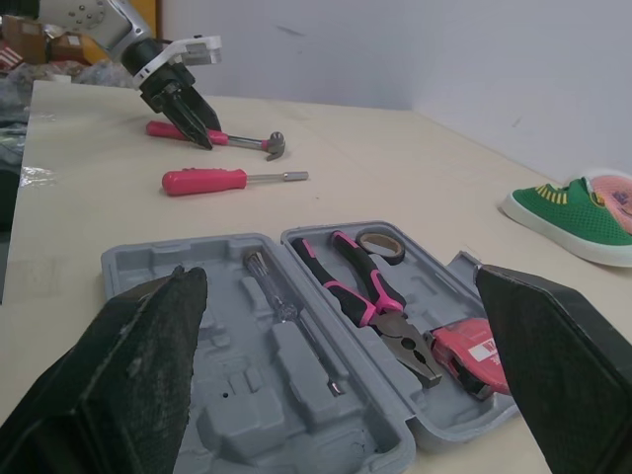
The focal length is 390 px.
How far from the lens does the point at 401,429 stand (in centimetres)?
17.7

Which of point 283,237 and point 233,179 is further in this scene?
point 233,179

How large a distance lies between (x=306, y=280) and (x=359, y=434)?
4.27 inches

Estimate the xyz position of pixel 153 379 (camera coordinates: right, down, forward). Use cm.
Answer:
(-2.7, 2.3, 6.5)

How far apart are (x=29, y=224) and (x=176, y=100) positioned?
0.740ft

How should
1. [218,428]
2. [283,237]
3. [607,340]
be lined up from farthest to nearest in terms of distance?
[283,237] → [218,428] → [607,340]

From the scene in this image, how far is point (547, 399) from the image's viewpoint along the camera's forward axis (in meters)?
0.070

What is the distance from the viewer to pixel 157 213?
0.336 metres

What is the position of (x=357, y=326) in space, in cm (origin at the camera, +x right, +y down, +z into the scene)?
(2.6, 5.4, 24.2)

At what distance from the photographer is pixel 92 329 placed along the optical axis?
6.5 cm

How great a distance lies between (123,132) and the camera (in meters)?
0.483

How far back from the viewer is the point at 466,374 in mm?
225

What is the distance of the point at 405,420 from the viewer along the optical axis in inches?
7.31

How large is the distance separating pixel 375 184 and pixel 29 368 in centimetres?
39.7

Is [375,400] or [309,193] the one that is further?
[309,193]

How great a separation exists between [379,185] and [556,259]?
8.41 inches

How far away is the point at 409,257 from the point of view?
1.083 feet

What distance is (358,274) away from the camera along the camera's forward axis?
29.5 centimetres

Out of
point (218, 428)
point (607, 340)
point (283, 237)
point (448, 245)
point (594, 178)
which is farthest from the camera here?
point (594, 178)

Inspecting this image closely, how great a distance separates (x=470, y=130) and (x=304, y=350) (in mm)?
763

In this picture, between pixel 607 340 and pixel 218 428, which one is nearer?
pixel 607 340

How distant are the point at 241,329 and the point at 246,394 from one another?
0.047 m

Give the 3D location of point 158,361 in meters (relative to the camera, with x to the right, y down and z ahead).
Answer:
(-0.028, 0.021, 0.067)
